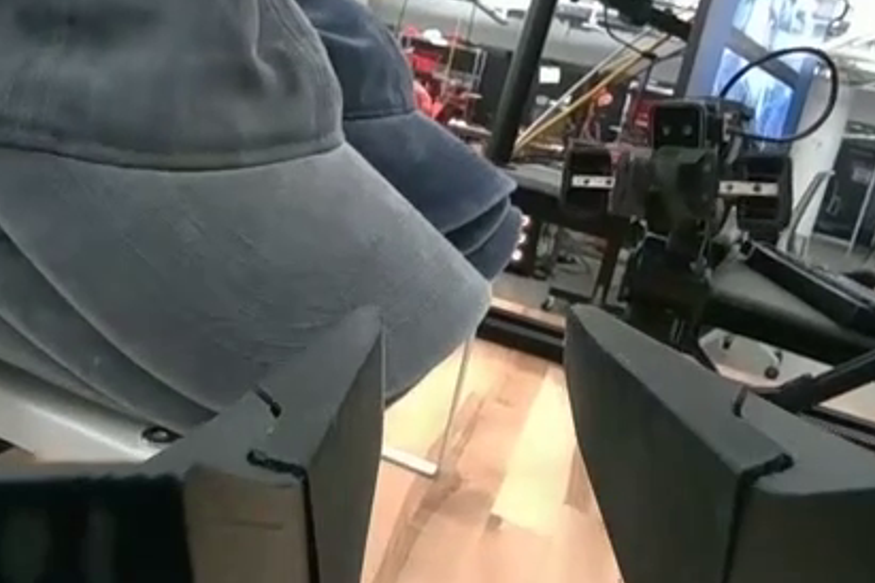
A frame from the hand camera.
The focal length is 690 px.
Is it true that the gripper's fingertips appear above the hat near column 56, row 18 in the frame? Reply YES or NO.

NO.

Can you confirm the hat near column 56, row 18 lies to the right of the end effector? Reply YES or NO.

NO

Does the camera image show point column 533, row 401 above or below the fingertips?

Point column 533, row 401 appears below the fingertips in the camera image.

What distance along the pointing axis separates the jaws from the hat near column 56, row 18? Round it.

That'd be 4in.

